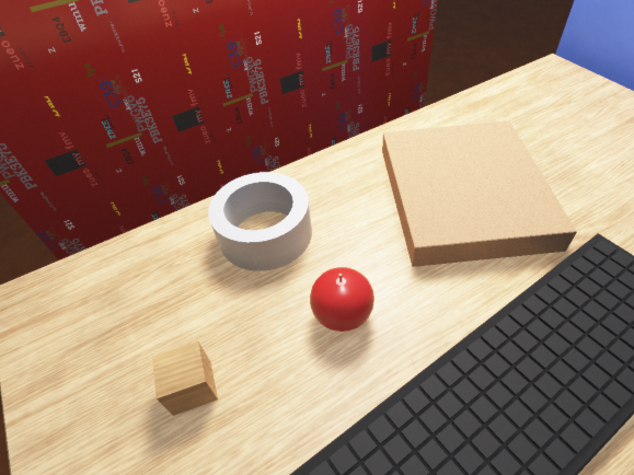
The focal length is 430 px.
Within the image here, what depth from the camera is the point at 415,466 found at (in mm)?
309

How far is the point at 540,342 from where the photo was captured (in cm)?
37.1

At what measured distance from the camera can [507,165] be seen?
0.505 meters

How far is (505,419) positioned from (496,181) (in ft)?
0.891

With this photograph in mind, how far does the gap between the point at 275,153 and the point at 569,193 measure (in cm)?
62.4

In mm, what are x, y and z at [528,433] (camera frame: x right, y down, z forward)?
(164, 153, 318)

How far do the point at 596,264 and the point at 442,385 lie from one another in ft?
0.699

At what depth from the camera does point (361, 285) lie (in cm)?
38.3

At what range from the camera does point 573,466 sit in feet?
0.991

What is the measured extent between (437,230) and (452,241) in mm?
21

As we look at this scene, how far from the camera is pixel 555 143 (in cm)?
57.7

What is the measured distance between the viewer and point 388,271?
0.455 m

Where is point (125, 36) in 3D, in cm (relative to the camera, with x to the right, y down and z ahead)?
(-29.3, -30.6, 68.6)

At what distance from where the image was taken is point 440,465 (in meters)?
0.311

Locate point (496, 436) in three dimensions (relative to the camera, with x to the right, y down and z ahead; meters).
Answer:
(0.140, 0.155, 0.320)

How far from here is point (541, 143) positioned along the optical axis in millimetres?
579

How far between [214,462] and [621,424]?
1.069 feet
